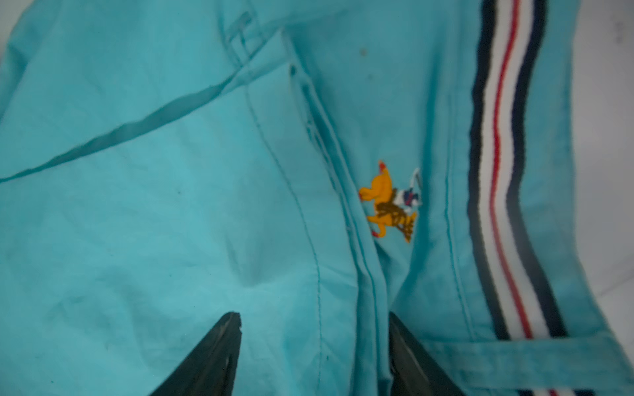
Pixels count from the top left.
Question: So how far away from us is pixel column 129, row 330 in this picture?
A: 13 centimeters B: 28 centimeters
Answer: A: 13 centimeters

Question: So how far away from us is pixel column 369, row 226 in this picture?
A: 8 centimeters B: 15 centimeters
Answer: A: 8 centimeters

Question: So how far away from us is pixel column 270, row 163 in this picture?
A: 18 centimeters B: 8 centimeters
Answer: B: 8 centimeters

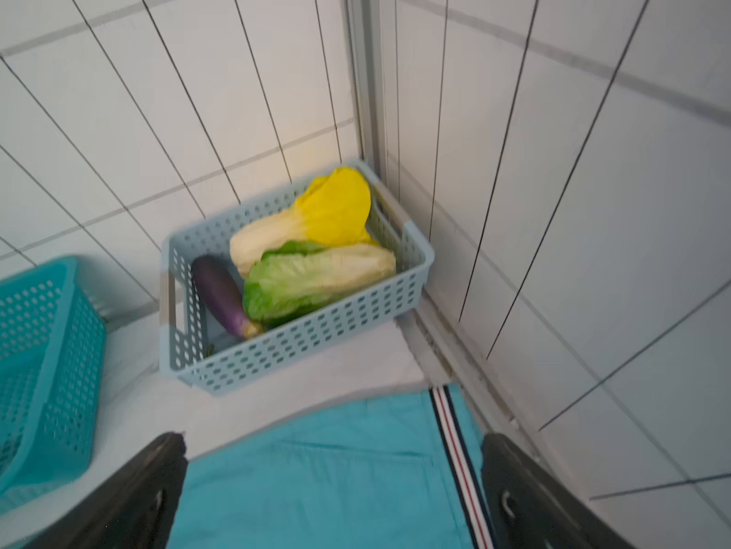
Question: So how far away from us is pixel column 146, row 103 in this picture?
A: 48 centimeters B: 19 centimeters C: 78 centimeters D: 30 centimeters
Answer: D: 30 centimeters

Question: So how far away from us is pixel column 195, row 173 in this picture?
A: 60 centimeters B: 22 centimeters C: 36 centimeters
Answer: C: 36 centimeters

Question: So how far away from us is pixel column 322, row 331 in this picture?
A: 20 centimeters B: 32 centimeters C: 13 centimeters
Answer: B: 32 centimeters

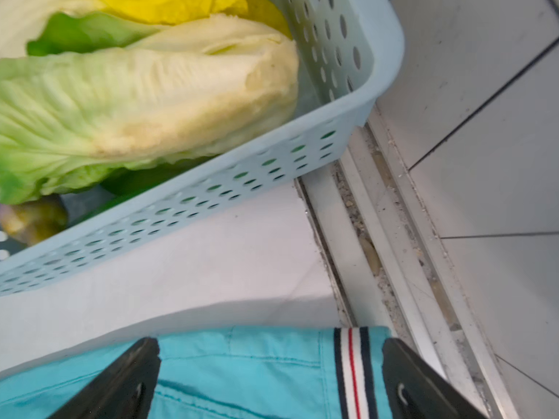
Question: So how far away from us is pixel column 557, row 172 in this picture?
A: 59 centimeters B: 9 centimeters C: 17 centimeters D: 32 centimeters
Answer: B: 9 centimeters

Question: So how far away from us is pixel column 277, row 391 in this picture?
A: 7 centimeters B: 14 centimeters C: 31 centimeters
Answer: B: 14 centimeters

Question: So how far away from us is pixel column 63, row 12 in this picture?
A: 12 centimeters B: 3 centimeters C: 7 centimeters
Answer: A: 12 centimeters

